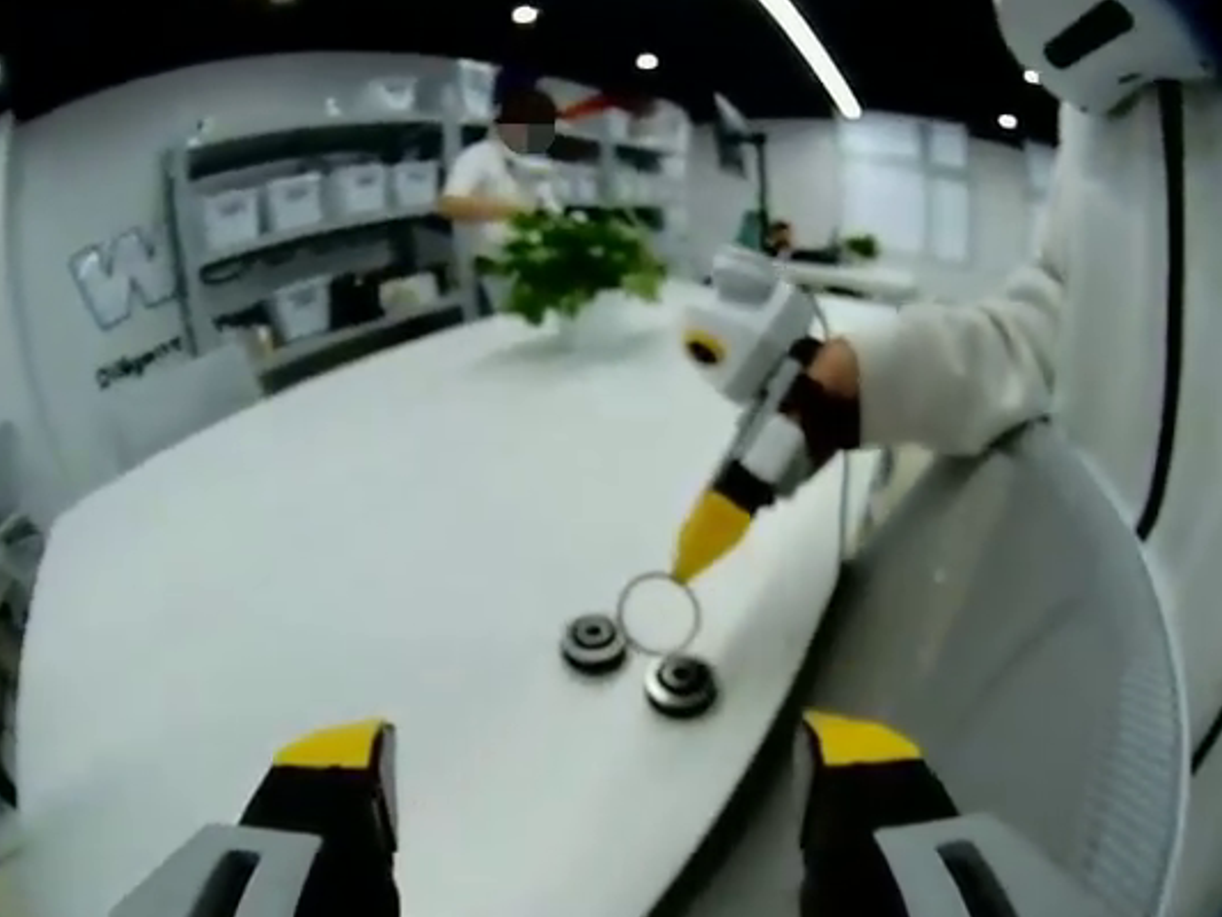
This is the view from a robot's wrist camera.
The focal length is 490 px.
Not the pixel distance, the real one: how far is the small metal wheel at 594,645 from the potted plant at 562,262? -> ~75.8 cm
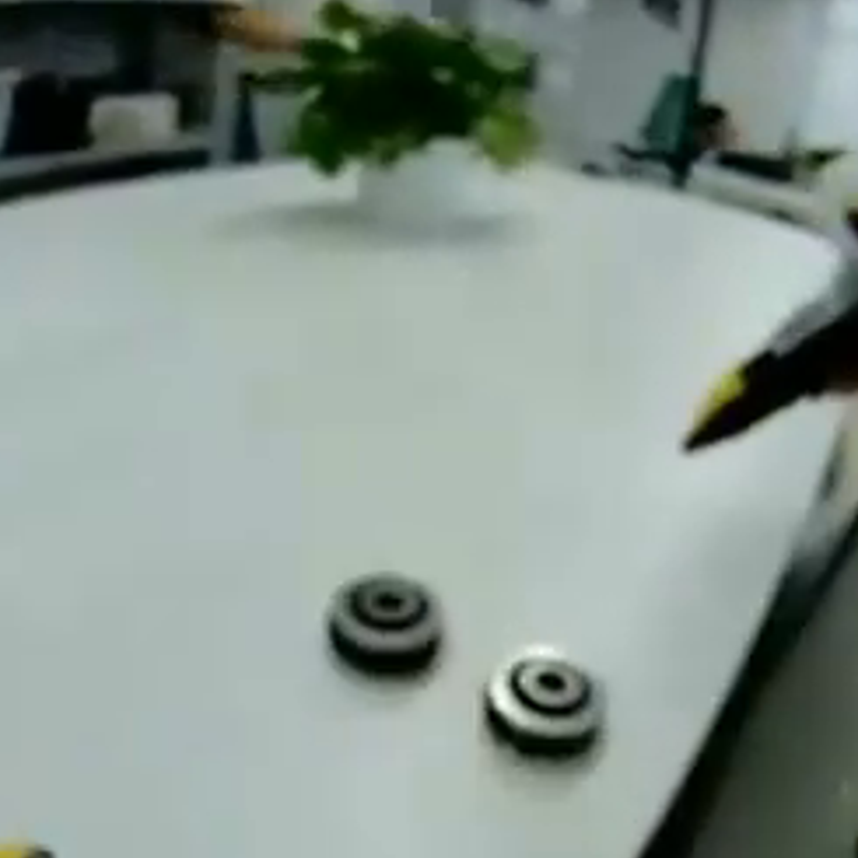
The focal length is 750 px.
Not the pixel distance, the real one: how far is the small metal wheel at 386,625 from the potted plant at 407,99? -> ~75.4 cm
